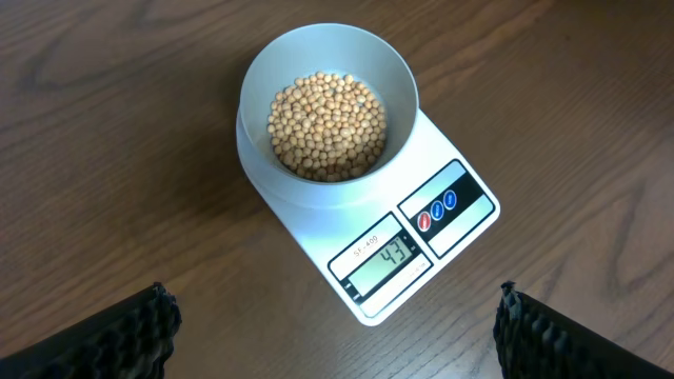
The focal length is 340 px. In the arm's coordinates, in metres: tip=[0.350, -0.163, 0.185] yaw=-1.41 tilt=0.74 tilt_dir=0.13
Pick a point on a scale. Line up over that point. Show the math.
Scale: at (382, 226)
Going straight down, the gripper lands at: (330, 296)
Gap right in the picture ≈ 0.040 m
Gap up in the picture ≈ 0.053 m
Picture right, in the arm's axes = (cos(yaw), sin(yaw)) = (cos(-1.41), sin(-1.41)) = (0.160, -0.987)
Picture up, in the arm's axes = (-sin(yaw), cos(yaw)) = (0.987, 0.160)
Move = gap right × picture right + gap up × picture up = 0.040 × (0.160, -0.987) + 0.053 × (0.987, 0.160) = (0.059, -0.031) m
Target = tip + move = (0.350, -0.163) + (0.059, -0.031) = (0.409, -0.194) m
Length of the move = √(0.059² + (-0.031)²) = 0.067 m
Already lined up (within 0.02 m)? 0.067 ≥ 0.02, so no
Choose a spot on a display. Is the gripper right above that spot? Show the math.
Display: at (394, 254)
Going straight down, the gripper lands at: (330, 296)
Gap right in the picture ≈ 0.050 m
Gap up in the picture ≈ 0.032 m
Picture right, in the arm's axes = (cos(yaw), sin(yaw)) = (cos(-1.41), sin(-1.41)) = (0.160, -0.987)
Picture up, in the arm's axes = (-sin(yaw), cos(yaw)) = (0.987, 0.160)
Move = gap right × picture right + gap up × picture up = 0.050 × (0.160, -0.987) + 0.032 × (0.987, 0.160) = (0.040, -0.044) m
Target = tip + move = (0.350, -0.163) + (0.040, -0.044) = (0.390, -0.207) m
Length of the move = √(0.040² + (-0.044)²) = 0.059 m
Lined up (within 0.02 m)? 0.059 ≥ 0.02, so no
